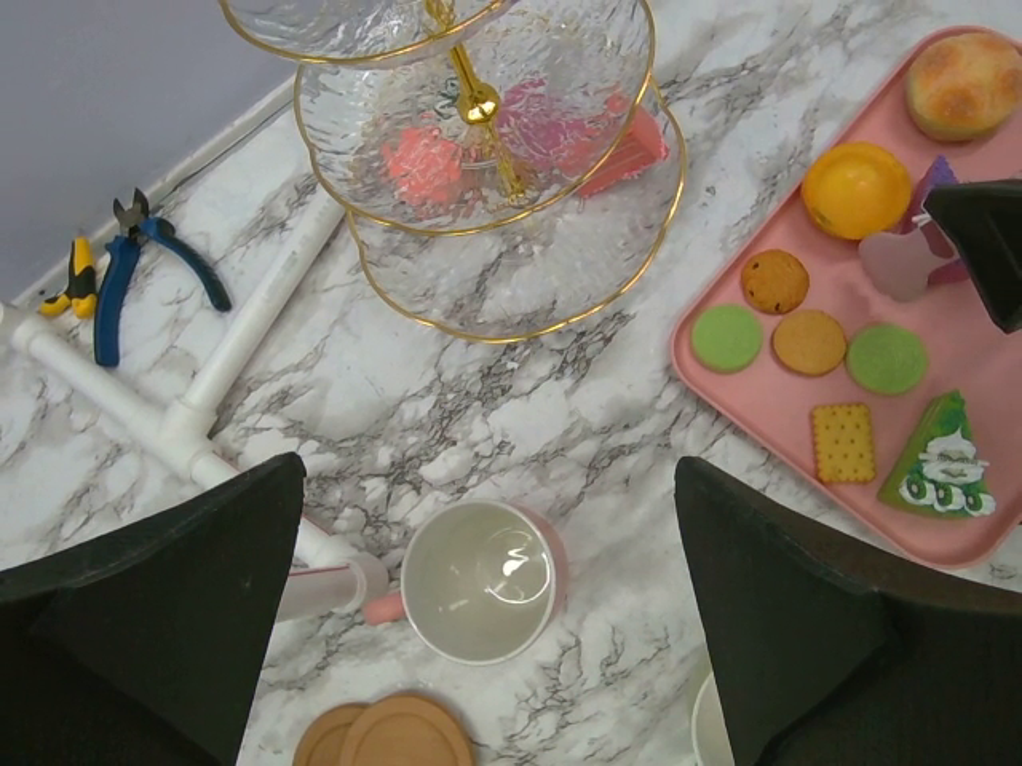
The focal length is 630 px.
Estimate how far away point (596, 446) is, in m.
0.420
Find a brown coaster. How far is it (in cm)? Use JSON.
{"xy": [406, 730], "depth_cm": 39.5}
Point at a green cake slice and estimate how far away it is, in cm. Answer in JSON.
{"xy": [934, 479], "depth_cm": 33.8}
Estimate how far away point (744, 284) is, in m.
0.411
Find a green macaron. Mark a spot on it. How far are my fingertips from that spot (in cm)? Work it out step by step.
Where the fingertips would meet: pixel (487, 470), depth ≈ 14.9 cm
Green macaron: pixel (725, 331), depth ≈ 40.6 cm
Forward = object depth - fingertip depth = 40.6 - 14.9 = 25.7 cm
Right of the fingertips ≈ 14.3 cm
Down from the fingertips ≈ -5.8 cm
Straight-line distance = √(forward² + right² + down²) = √(25.7² + 14.3² + (-5.8)²) = 30.0 cm
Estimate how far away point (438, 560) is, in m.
0.355
